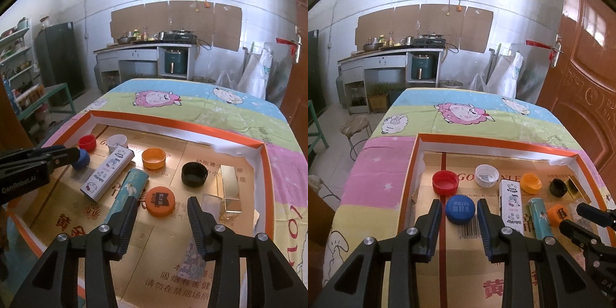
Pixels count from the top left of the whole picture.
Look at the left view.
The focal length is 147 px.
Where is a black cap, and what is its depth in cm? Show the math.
Pixel: (194, 174)
Opposite edges: (181, 173), (208, 175)
Apparent size = sqrt((208 - 181)**2 + (175 - 173)**2) = 27 px
Real size ~ 3.0 cm
Depth = focal length * real size / apparent size = 147 * 3.0 / 27 = 16.3 cm
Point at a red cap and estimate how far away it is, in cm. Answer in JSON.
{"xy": [87, 143], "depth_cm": 20.9}
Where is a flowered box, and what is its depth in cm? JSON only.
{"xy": [193, 260], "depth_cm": 9.5}
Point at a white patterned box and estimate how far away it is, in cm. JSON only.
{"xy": [108, 175], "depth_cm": 15.7}
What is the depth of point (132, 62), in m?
1.530
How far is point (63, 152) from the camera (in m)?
0.137
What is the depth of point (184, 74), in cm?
137.5
